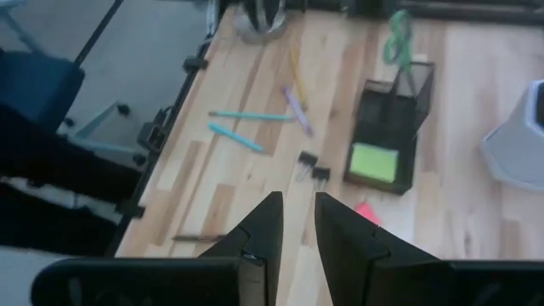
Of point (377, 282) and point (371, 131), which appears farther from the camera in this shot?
point (371, 131)

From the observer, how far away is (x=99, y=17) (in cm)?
213.4

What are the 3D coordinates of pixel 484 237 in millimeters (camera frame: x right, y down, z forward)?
(338, 132, 434)

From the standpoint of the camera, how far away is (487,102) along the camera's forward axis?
0.526 meters

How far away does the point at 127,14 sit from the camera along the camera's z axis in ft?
6.942

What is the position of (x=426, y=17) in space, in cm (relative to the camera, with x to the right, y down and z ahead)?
(35.5, -31.6, 62.7)

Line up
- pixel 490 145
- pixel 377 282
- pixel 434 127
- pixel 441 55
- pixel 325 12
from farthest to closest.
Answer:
pixel 325 12, pixel 441 55, pixel 434 127, pixel 490 145, pixel 377 282

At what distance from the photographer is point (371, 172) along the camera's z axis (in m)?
0.496

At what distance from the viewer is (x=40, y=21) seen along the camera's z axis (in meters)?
2.202

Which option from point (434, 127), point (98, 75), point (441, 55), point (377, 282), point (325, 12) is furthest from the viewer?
point (98, 75)

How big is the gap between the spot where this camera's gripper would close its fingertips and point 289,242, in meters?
0.384

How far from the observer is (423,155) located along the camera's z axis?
50.1 centimetres

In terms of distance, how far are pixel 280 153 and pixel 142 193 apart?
0.284 metres

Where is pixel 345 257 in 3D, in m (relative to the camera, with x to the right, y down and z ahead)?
(0.020, 0.027, 0.073)

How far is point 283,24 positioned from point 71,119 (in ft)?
5.658

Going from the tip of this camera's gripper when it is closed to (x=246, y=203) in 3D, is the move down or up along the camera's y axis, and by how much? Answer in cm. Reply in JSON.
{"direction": "down", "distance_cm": 7.1}

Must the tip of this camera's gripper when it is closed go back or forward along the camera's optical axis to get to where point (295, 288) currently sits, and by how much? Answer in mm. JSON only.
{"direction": "forward", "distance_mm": 331}

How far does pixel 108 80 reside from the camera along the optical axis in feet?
6.081

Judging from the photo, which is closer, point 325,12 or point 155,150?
point 155,150

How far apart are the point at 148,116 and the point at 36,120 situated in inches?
25.68

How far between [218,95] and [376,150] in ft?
1.155

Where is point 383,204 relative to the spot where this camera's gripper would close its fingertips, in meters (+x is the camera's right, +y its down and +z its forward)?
(0.183, 0.067, 0.366)

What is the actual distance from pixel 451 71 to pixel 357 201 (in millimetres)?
346

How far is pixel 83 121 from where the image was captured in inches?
68.42

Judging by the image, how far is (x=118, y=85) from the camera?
5.977 ft

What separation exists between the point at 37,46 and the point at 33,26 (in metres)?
1.385
